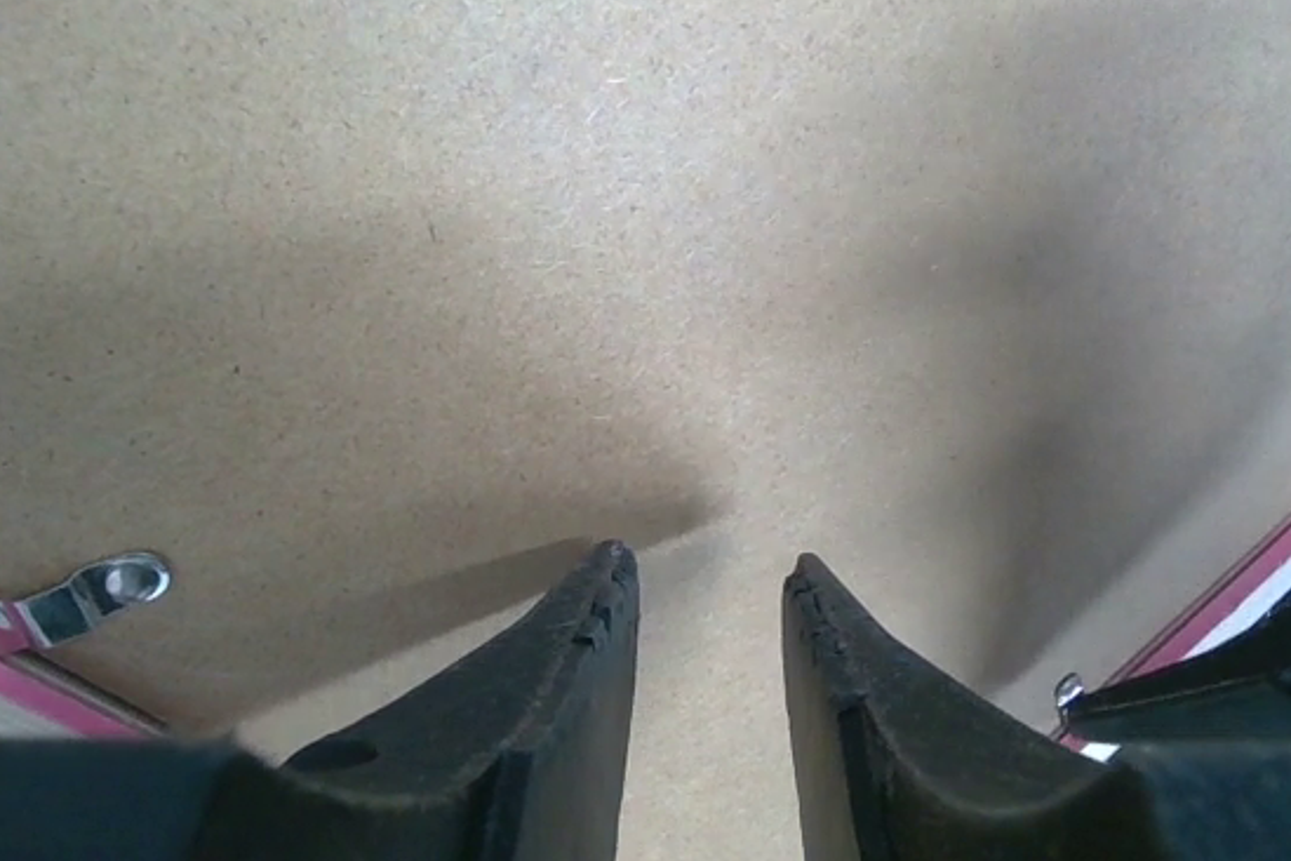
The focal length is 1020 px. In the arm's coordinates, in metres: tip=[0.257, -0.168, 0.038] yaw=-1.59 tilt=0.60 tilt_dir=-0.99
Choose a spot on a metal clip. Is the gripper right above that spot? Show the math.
Metal clip: at (38, 622)
Going straight down, the gripper lands at: (672, 525)
Offset right in the image ≈ -0.081 m
Offset up in the image ≈ 0.015 m (as if seen from straight overhead; perspective puts the point's pixel below the landing spot)
Image right, in the arm's axes = (cos(yaw), sin(yaw)) = (cos(-1.59), sin(-1.59)) = (-0.019, -1.000)
Image up, in the arm's axes = (-sin(yaw), cos(yaw)) = (1.000, -0.019)
Move = offset right × image right + offset up × image up = -0.081 × (-0.019, -1.000) + 0.015 × (1.000, -0.019) = (0.017, 0.081) m
New position = tip + move = (0.257, -0.168) + (0.017, 0.081) = (0.274, -0.087) m
Length of the move = √(0.017² + 0.081²) = 0.083 m
Lined up (within 0.02 m)? 0.083 ≥ 0.02, so no
